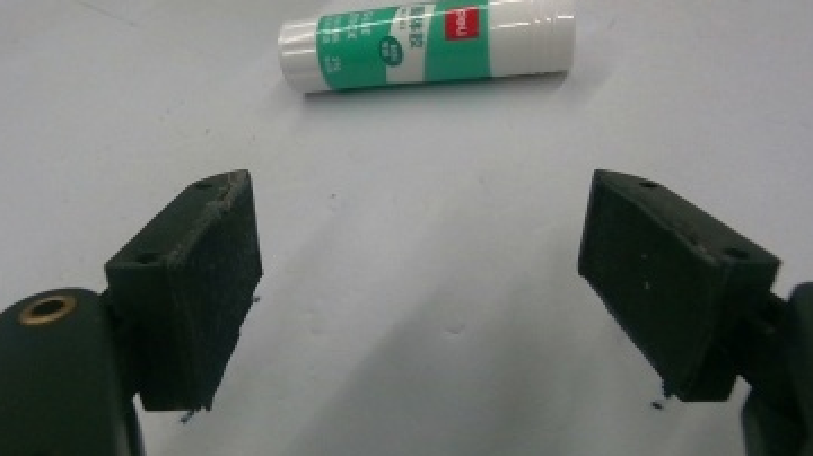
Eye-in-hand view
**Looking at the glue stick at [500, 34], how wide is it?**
0.024 meters

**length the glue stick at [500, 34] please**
0.095 meters

